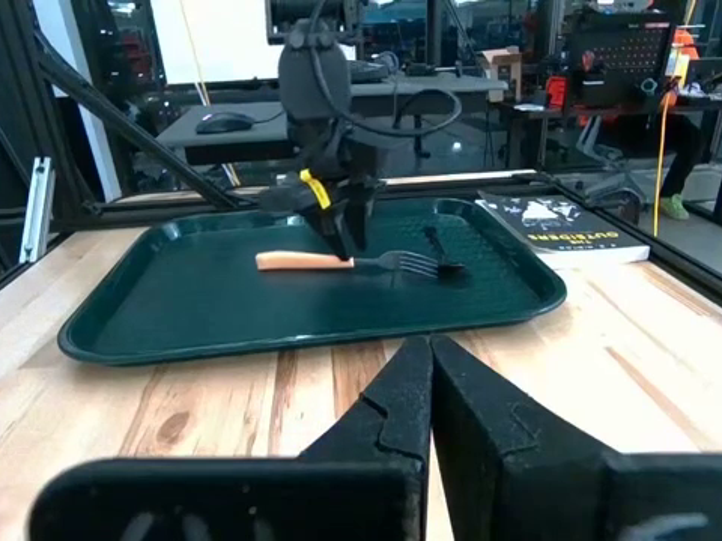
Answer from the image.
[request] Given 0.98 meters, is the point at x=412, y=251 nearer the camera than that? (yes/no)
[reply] yes
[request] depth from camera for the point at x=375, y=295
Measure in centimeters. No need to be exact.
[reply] 50 centimeters from the camera.
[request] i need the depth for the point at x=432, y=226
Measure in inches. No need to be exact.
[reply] 26 inches or so.
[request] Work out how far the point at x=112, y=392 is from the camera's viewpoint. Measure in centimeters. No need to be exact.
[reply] It's 38 centimeters away.
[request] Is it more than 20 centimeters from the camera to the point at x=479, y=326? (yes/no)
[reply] yes
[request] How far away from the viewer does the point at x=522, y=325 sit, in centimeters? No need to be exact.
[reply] 44 centimeters, roughly.
